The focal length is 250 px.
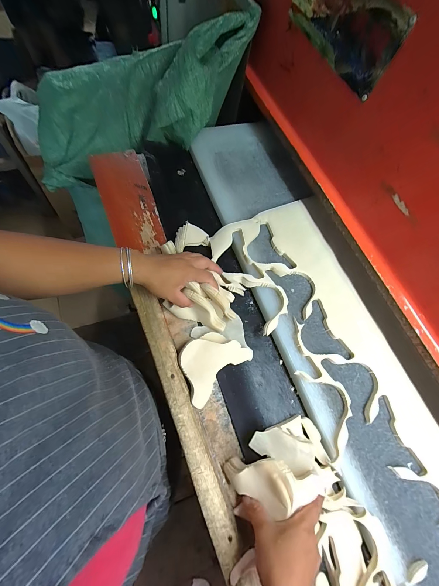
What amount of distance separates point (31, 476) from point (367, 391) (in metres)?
0.499

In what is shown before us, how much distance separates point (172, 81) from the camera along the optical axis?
563 mm

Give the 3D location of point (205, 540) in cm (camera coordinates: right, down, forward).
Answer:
(-6.0, 104.7, 104.8)

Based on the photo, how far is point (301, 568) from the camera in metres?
0.278

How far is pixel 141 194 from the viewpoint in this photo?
0.567 meters

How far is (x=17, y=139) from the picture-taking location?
101.3 cm

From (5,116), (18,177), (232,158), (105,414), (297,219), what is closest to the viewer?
(105,414)

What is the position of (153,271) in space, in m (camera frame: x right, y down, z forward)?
(-0.102, -0.034, 0.388)

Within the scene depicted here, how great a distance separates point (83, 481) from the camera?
17.0 centimetres

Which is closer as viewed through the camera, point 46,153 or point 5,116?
point 46,153

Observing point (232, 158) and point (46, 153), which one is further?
point (46, 153)

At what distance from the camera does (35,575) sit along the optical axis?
12.9cm

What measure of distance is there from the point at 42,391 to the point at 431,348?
1.755 feet

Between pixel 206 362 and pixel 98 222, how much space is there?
889 mm

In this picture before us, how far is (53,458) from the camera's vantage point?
167 millimetres

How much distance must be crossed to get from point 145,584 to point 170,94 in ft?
5.423

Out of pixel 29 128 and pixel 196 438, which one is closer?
pixel 196 438

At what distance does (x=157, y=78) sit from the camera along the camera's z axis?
0.599 metres

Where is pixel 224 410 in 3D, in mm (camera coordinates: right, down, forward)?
(9, 205, 430)

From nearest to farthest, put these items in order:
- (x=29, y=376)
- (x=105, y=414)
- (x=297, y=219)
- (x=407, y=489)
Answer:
(x=29, y=376), (x=105, y=414), (x=407, y=489), (x=297, y=219)

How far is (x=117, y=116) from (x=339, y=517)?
3.142ft

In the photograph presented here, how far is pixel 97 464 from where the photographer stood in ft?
0.602

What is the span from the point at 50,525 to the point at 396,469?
0.500 m
